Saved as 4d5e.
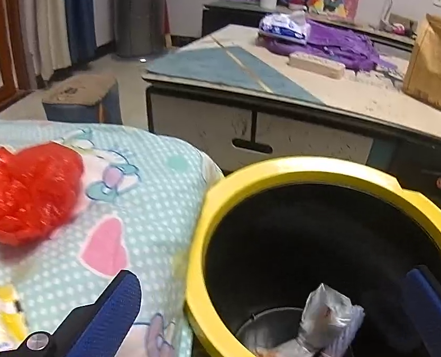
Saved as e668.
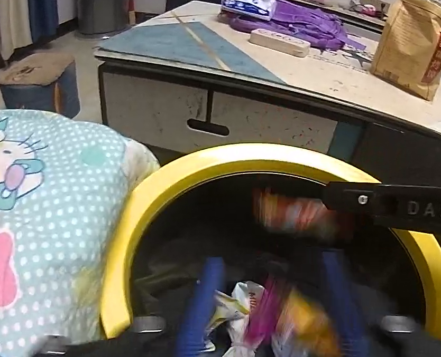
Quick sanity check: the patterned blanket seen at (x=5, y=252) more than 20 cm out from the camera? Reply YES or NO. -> NO
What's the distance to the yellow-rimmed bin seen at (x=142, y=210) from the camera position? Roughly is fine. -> 25 cm
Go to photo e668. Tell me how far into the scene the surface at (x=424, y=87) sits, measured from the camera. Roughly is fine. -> 69 cm
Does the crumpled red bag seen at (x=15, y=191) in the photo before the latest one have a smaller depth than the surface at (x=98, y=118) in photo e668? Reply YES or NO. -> YES
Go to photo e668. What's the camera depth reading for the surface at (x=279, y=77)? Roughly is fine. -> 67 cm
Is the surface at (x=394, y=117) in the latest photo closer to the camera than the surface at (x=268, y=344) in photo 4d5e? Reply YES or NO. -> NO
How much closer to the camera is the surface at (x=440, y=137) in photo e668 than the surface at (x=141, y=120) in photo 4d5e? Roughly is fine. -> 90 cm
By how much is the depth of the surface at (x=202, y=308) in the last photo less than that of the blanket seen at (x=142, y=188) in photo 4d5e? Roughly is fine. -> 12 cm
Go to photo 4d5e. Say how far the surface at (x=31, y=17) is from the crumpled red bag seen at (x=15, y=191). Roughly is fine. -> 203 cm
